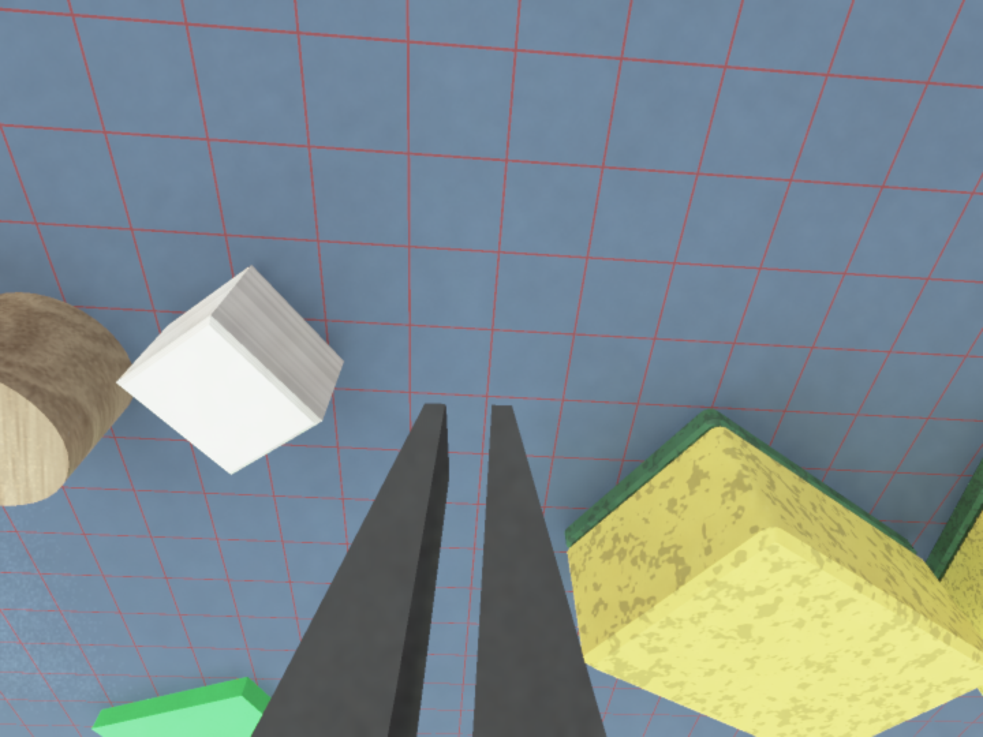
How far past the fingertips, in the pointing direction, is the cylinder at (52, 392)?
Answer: 1.2 centimetres more.
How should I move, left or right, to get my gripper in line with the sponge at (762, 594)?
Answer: I'm going with right.
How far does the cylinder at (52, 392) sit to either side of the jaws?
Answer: About 8.1 centimetres to the left.
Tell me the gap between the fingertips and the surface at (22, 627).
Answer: About 18.8 centimetres straight-line.
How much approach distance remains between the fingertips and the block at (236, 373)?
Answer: Around 1.2 centimetres to go.
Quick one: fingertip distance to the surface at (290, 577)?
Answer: My estimate: 11.0 centimetres.
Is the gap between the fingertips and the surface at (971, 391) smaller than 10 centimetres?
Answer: no
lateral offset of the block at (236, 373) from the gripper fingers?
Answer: 4.4 centimetres to the left, more or less.
